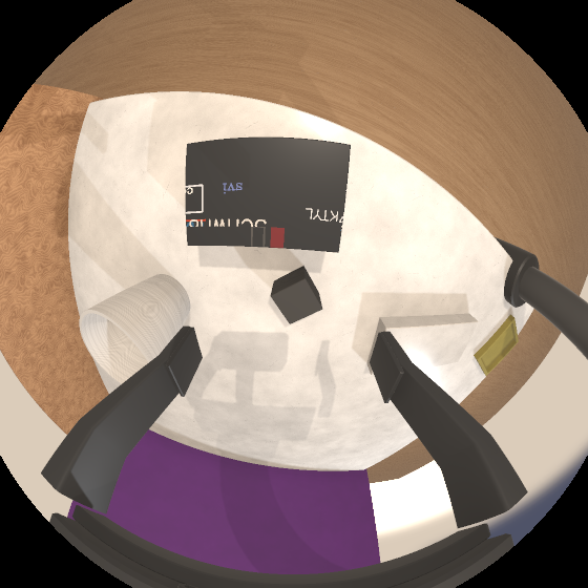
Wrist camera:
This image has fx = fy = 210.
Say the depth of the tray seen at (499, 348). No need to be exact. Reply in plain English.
Looks like 25 centimetres.
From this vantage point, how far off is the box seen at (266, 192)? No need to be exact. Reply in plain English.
Approximately 12 centimetres.
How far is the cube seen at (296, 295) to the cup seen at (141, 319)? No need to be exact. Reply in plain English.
Looks like 13 centimetres.
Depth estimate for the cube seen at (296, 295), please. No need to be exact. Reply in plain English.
It's about 17 centimetres away.
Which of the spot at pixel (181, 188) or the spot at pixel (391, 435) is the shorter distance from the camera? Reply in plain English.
The spot at pixel (181, 188), I think.
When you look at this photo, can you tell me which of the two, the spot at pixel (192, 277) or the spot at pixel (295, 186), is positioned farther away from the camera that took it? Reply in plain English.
Looks like the spot at pixel (192, 277).
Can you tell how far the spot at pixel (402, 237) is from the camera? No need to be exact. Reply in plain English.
18 centimetres.
